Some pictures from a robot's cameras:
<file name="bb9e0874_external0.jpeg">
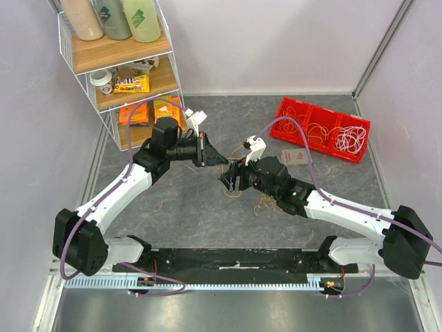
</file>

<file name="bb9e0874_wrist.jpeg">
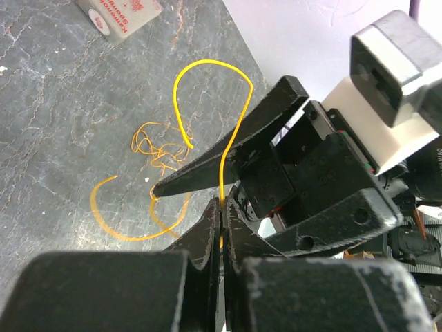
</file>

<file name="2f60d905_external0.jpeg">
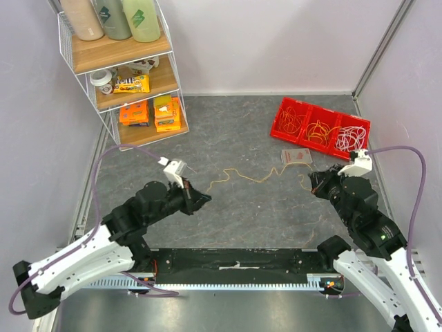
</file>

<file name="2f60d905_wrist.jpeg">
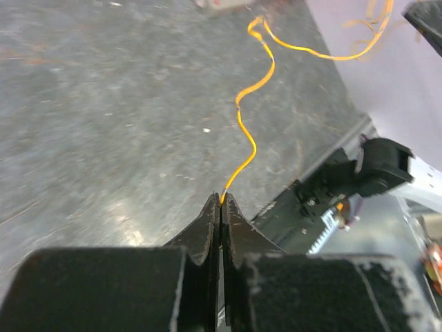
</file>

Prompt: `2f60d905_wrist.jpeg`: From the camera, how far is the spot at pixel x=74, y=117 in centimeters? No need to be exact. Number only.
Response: 30

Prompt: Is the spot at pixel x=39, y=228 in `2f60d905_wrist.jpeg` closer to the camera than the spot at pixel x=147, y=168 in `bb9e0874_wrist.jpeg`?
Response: Yes

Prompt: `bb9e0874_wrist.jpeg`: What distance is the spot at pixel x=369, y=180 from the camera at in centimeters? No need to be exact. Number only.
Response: 14

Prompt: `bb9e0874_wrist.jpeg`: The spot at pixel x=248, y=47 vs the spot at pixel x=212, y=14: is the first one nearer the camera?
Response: No

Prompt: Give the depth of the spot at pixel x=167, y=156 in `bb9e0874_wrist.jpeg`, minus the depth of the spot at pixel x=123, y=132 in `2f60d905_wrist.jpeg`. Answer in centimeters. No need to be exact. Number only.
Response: 10

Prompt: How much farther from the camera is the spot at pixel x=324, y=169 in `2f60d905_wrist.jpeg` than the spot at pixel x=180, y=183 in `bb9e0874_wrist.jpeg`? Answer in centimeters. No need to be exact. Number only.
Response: 33

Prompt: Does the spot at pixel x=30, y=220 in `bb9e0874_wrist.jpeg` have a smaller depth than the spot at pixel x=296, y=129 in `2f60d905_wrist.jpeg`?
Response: Yes

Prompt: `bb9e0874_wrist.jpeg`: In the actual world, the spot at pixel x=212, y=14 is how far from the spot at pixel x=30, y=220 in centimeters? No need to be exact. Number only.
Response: 52

